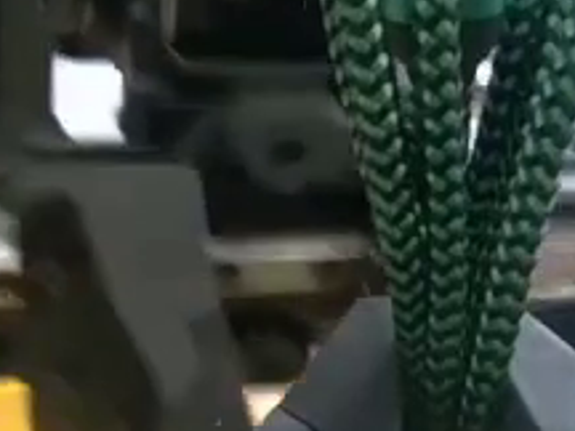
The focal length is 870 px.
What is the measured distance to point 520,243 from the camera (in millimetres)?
79

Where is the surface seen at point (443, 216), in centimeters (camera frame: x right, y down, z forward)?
(1.4, 0.0, 7.8)

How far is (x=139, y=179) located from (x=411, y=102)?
7.5cm

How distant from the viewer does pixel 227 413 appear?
12.8 cm

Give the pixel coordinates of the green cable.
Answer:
(496,22)

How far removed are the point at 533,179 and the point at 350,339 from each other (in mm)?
27

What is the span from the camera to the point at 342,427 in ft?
0.233

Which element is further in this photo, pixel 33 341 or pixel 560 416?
pixel 33 341

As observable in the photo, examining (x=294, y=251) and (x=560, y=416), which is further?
(x=294, y=251)

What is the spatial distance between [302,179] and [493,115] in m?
0.094

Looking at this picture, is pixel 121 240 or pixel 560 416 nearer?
pixel 560 416

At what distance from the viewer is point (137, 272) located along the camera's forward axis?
13.7cm

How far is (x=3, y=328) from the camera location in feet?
0.551

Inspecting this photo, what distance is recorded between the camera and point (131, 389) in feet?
0.445

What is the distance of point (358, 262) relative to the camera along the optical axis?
0.570 ft

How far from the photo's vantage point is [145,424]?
13.3cm

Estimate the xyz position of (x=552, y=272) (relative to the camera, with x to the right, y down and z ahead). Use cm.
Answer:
(5.7, 1.2, 18.3)

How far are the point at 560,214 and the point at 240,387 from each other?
87 millimetres
